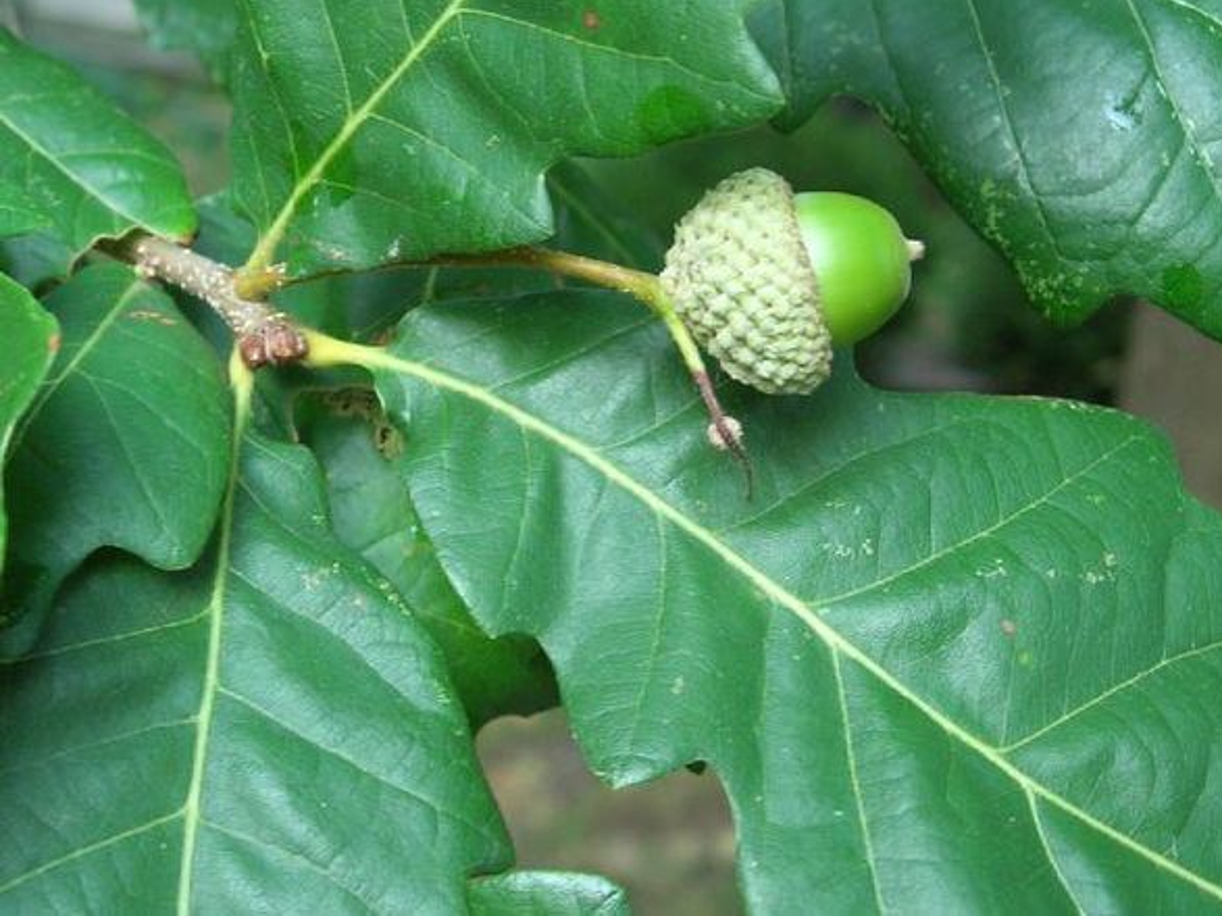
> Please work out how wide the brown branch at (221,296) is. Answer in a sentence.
That'd be about 0.005 m.
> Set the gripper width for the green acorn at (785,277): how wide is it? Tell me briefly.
Maybe 0.021 m.
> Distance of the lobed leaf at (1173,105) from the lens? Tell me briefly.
Around 0.296 m.
